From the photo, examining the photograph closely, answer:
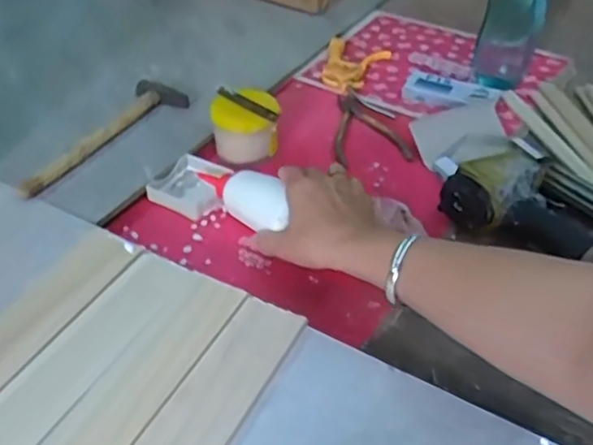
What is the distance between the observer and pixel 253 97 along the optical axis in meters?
0.728

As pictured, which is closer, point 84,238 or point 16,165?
point 84,238

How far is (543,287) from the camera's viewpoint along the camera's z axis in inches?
14.64

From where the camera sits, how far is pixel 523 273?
1.286 ft

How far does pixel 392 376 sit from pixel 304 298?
122 mm

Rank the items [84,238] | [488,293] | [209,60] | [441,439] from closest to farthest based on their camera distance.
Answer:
[488,293] < [441,439] < [84,238] < [209,60]

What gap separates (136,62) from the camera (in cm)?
88.6

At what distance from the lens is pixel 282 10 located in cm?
103.9

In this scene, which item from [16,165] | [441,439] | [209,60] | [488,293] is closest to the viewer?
[488,293]

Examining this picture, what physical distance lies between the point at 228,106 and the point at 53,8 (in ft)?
1.677

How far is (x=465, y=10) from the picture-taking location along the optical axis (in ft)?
4.089

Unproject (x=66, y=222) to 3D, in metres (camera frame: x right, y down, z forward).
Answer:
(-0.231, 0.000, 0.614)

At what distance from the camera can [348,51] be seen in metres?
0.963

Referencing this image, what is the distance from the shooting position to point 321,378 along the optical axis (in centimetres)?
48.7

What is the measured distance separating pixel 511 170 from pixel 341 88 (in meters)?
0.317

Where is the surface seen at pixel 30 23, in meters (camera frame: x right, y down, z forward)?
(-0.421, -0.314, 0.968)

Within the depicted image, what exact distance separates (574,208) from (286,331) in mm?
337

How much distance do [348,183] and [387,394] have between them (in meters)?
0.200

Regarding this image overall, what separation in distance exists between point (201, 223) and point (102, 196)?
109 millimetres

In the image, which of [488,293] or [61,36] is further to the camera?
[61,36]

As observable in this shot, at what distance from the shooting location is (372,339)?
0.539 meters

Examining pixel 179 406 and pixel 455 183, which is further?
pixel 455 183

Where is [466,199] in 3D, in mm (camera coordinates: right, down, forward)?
(168, -23, 603)
